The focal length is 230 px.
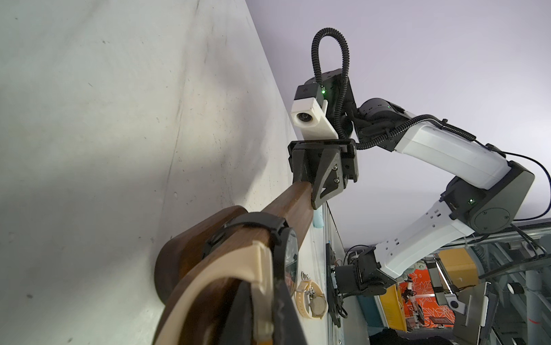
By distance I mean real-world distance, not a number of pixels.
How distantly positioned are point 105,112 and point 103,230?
0.074 metres

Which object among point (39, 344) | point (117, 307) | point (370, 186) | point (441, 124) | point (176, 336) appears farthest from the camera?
point (370, 186)

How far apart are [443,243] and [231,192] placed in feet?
1.510

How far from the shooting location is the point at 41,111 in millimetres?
117

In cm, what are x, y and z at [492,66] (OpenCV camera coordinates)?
(57.1, -26.2, 62.5)

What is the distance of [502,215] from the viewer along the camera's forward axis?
41.6 cm

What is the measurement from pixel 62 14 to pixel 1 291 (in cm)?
15.1

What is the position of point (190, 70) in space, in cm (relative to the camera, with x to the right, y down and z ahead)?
(-10.0, -11.1, 26.0)

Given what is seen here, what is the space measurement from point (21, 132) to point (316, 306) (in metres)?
0.446

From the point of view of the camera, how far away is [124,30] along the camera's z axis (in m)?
0.183

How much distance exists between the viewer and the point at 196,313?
0.275ft

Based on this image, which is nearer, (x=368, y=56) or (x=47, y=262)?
(x=47, y=262)

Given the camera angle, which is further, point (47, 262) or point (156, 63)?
point (156, 63)

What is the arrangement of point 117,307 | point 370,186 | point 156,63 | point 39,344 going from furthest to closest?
point 370,186, point 156,63, point 117,307, point 39,344

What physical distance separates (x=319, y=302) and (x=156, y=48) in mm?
437

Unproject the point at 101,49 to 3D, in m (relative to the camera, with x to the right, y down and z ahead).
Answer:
(-0.127, -0.084, 0.158)

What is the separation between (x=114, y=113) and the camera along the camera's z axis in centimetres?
15.7

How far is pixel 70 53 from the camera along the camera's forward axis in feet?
0.450

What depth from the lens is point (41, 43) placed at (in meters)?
0.124

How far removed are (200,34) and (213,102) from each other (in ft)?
0.310

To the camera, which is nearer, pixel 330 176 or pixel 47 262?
pixel 47 262

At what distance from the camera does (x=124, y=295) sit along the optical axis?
0.137 metres

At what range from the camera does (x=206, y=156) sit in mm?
248
